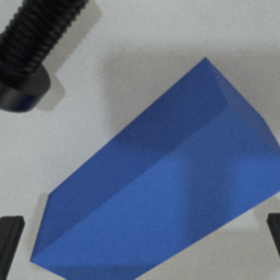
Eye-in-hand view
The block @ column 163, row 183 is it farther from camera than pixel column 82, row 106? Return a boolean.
False

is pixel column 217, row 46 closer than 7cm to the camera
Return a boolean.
False

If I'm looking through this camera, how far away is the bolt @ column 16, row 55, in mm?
109mm.

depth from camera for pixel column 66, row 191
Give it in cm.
15.7cm.

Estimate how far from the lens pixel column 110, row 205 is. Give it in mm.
123mm.

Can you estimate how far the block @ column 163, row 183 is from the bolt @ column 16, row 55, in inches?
2.5in.

